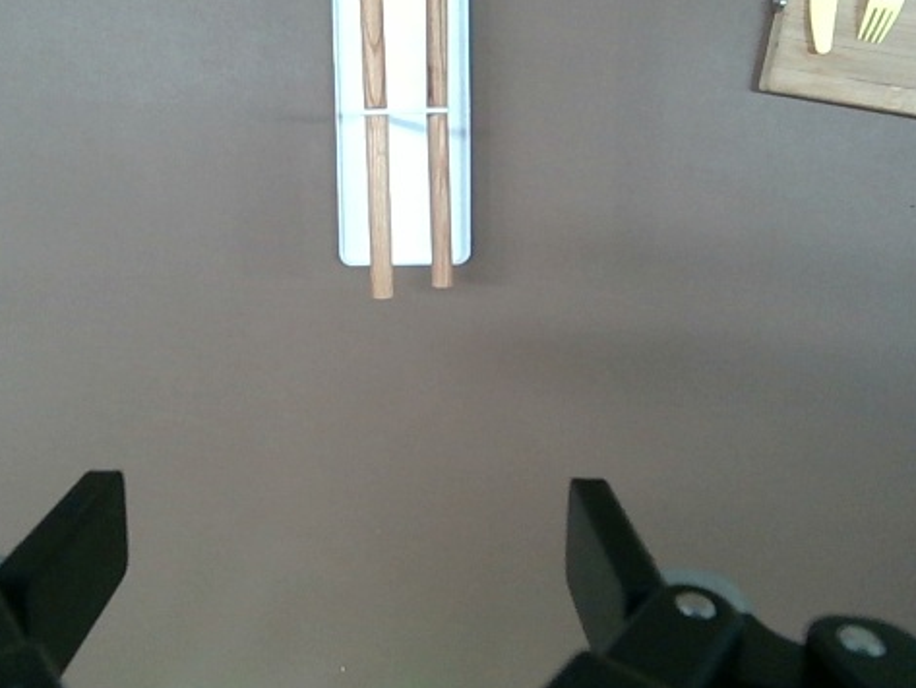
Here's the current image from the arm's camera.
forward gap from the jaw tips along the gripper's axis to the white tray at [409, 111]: 353 millimetres
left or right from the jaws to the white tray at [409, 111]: right
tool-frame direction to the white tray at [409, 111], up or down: up
